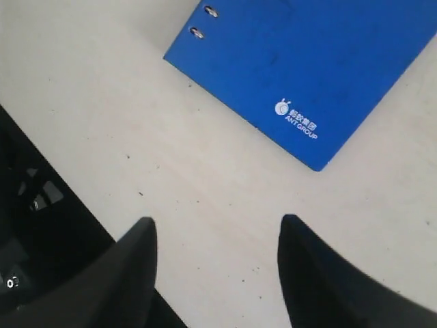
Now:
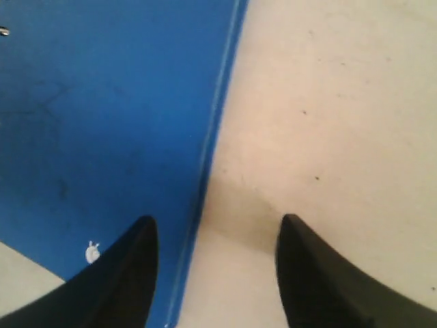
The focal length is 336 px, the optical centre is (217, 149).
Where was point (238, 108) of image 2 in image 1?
[431, 57]
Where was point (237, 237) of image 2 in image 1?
[395, 131]
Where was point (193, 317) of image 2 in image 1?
[337, 170]
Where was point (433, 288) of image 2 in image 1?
out of view
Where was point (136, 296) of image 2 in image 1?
on the gripper
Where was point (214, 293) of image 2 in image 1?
[362, 159]
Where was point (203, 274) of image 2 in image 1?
[357, 147]
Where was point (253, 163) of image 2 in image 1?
[427, 91]
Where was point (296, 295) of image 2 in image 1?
on the gripper
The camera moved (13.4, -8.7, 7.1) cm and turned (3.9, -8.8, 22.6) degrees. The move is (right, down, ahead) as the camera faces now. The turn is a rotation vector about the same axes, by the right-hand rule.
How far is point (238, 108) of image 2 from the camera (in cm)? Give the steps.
Match in image 1: (431, 57)
Lens distortion: small
Corrected for the turn = (431, 57) rotated by (-3.9, 8.8, -22.6) degrees = (449, -19)
Disparity in x = 449 - 238 = 211 px
Pixels from centre = 449 - 217 = 232 px
Depth = (focal length * move right - pixels from centre * move ahead) / disparity = (336 * 13.4 - 232 * 7.1) / 211 = (4502.4 - 1647.2) / 211 = 2855.2 / 211 = 13.5 cm
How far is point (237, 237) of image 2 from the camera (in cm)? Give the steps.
Match in image 1: (395, 131)
Lens distortion: small
Corrected for the turn = (395, 131) rotated by (-3.9, 8.8, -22.6) degrees = (445, 69)
Disparity in x = 445 - 237 = 208 px
Pixels from centre = 445 - 217 = 228 px
Depth = (focal length * move right - pixels from centre * move ahead) / disparity = (336 * 13.4 - 228 * 7.1) / 208 = (4502.4 - 1618.8) / 208 = 2883.6 / 208 = 13.9 cm
